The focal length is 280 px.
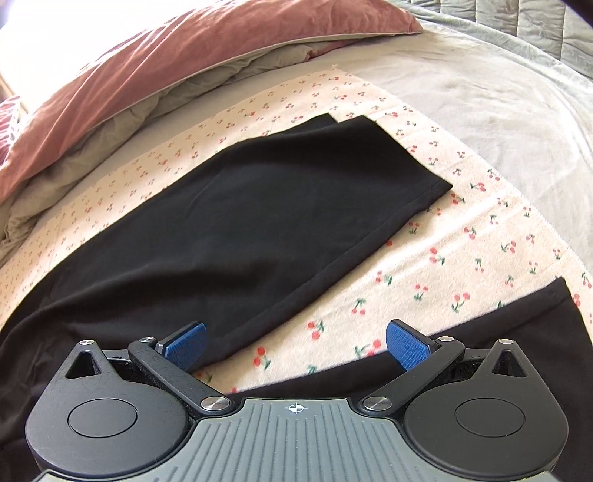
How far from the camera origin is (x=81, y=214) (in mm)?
362

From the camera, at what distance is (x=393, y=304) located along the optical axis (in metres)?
0.20

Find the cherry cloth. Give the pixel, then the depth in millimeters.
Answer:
(463, 252), 205 millimeters

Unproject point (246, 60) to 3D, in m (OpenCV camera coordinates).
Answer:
(-0.106, -0.399, 0.453)

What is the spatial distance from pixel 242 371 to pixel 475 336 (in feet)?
0.56

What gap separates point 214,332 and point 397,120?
0.32 metres

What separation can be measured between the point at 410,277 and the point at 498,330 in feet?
0.27

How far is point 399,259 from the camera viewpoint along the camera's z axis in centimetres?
21.4

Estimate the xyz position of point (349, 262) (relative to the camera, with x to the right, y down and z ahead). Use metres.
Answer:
(0.040, 0.003, 0.219)

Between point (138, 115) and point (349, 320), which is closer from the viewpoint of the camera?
point (349, 320)

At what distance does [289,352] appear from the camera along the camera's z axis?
0.637 feet

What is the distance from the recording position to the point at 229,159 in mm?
313

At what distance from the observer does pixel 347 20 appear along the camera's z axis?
44.8 centimetres

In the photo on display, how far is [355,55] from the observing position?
455mm

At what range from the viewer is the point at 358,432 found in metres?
0.05

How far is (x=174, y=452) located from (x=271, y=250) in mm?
204

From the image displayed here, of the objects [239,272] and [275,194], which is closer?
[239,272]
